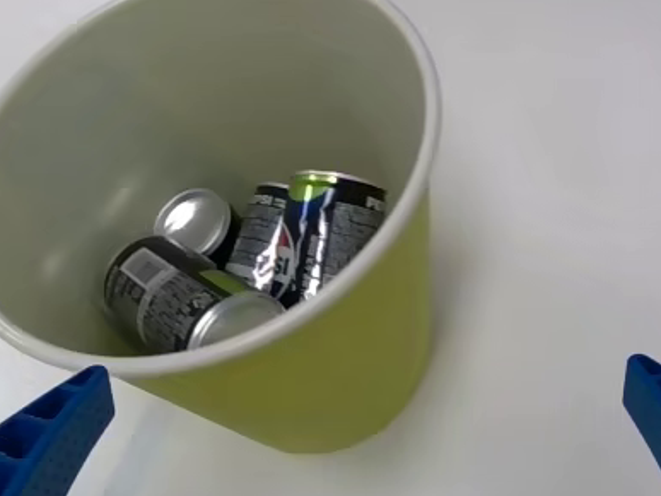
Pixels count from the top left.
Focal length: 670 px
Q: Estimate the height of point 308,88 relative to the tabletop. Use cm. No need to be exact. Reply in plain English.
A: Its height is 19 centimeters.
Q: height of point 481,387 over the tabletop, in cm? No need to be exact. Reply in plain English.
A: Its height is 0 centimeters.
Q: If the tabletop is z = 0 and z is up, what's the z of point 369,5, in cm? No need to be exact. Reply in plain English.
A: Its height is 24 centimeters.
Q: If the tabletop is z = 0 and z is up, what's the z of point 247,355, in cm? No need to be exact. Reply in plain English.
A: It's 23 centimeters up.
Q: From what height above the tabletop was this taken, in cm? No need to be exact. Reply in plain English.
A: The camera is at 39 centimeters.
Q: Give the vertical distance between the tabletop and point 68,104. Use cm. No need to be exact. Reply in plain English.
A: It's 25 centimeters up.
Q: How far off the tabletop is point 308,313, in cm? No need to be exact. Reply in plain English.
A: Its height is 23 centimeters.
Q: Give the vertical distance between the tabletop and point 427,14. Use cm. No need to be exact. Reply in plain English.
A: Its height is 5 centimeters.
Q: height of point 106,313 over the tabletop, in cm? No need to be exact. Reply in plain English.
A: It's 17 centimeters up.
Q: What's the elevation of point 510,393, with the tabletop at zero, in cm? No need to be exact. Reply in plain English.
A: Its height is 0 centimeters.
